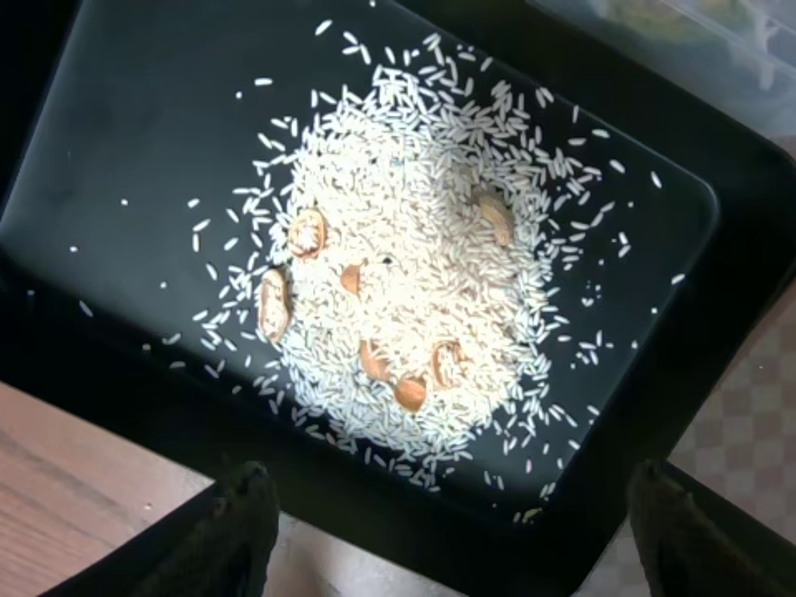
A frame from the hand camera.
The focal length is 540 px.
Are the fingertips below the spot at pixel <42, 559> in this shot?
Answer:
No.
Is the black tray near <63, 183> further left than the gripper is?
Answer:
Yes.
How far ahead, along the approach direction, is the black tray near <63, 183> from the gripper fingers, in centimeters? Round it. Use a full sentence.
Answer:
The gripper's remaining advance to be level with the black tray near <63, 183> is 13 centimeters.
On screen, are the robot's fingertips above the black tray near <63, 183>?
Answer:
No.
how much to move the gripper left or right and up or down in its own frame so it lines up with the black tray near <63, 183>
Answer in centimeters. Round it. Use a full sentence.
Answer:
The alignment correction needed for the black tray near <63, 183> in the end effector's frame is 15 centimeters left and 2 centimeters up.
